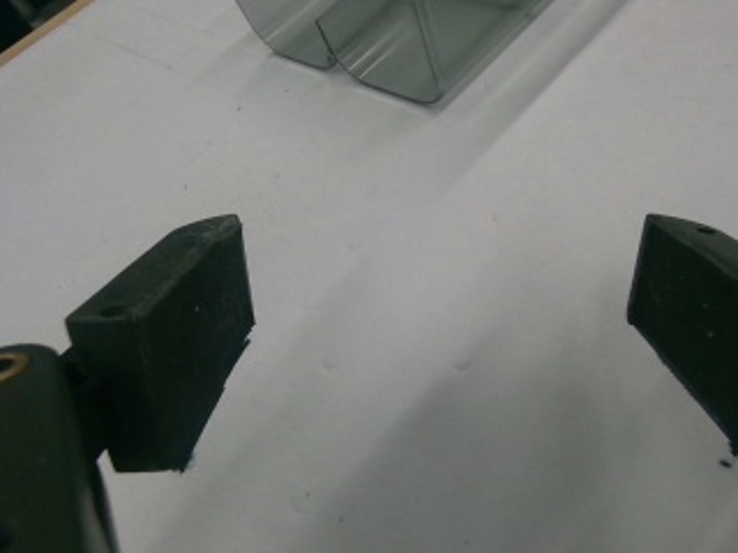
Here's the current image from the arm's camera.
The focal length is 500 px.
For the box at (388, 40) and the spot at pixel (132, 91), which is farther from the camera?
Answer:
The spot at pixel (132, 91).
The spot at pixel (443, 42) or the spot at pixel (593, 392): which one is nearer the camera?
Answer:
The spot at pixel (593, 392).
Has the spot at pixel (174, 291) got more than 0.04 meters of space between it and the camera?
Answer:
Yep.
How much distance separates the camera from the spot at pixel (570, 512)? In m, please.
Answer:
Approx. 0.098 meters.
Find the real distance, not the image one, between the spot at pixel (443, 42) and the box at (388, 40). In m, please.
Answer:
Approx. 0.060 meters.
